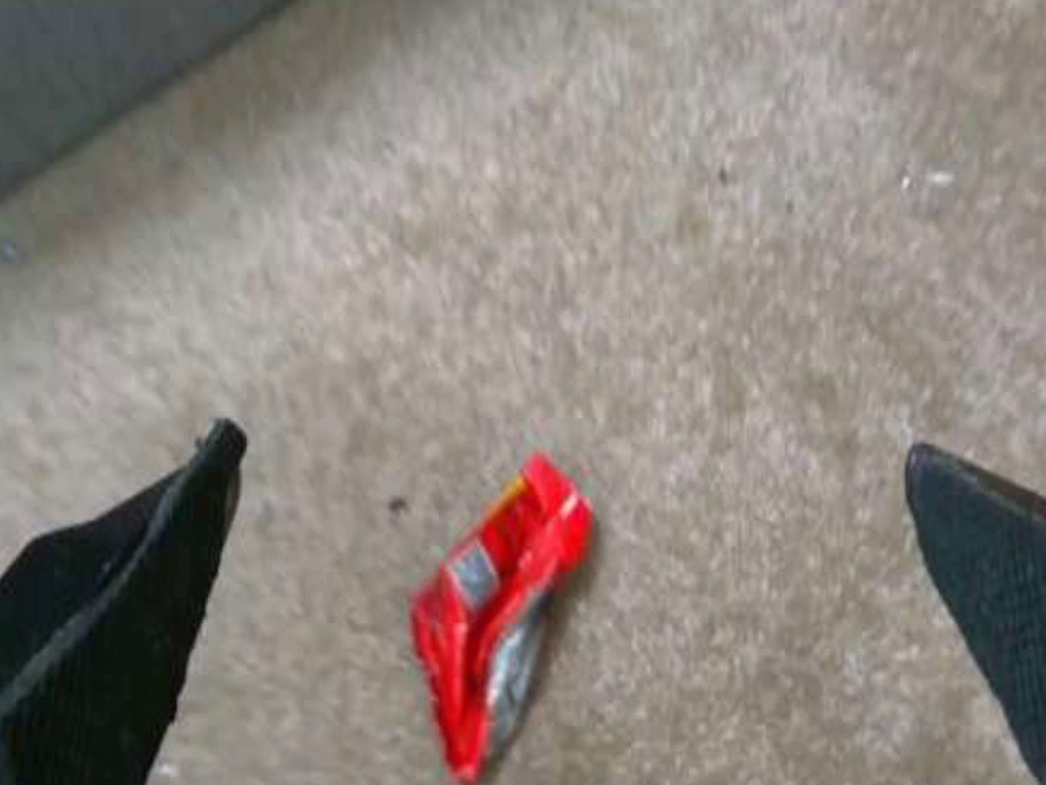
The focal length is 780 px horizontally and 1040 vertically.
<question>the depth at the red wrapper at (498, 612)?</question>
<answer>0.233 meters.</answer>
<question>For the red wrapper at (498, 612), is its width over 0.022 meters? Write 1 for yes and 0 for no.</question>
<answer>1</answer>
